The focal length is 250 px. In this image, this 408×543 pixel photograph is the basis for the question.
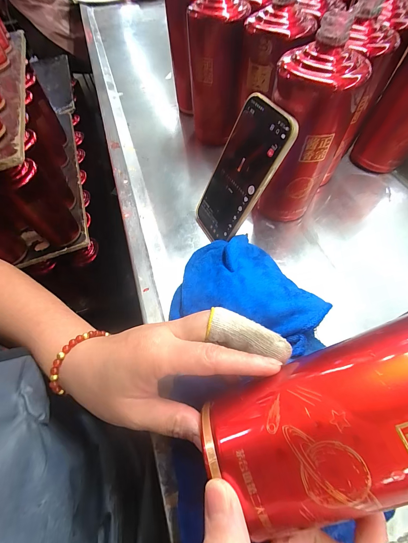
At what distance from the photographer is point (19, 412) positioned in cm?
16.8

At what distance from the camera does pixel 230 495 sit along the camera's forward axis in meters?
0.124

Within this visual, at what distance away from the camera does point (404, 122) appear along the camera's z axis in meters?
0.333

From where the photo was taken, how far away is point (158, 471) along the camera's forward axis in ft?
0.656

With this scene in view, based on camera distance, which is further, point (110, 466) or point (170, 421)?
point (110, 466)

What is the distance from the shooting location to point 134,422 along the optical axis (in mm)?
172

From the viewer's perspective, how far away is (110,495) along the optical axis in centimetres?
23.3

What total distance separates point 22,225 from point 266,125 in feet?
1.950

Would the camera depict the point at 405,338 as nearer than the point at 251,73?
Yes

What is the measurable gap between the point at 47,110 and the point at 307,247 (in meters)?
0.739

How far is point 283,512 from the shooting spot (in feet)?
0.440

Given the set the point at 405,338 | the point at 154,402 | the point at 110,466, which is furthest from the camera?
the point at 110,466

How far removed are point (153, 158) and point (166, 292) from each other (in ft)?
0.883

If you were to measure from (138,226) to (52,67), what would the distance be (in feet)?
3.921

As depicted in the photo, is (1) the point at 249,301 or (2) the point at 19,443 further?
(1) the point at 249,301

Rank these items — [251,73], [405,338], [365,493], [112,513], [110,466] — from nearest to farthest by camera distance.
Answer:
1. [365,493]
2. [405,338]
3. [112,513]
4. [110,466]
5. [251,73]

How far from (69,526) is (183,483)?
0.075 meters

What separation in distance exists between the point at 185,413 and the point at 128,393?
0.041 metres

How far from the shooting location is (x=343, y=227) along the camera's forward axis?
1.122 feet

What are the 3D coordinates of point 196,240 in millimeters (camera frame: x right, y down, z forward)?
(-10, -43, 346)

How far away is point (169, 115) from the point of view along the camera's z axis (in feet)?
4.282

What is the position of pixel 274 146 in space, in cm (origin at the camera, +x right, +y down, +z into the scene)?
(6.8, -12.1, 24.3)

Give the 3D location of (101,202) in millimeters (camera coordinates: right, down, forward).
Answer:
(-447, -302, 1098)
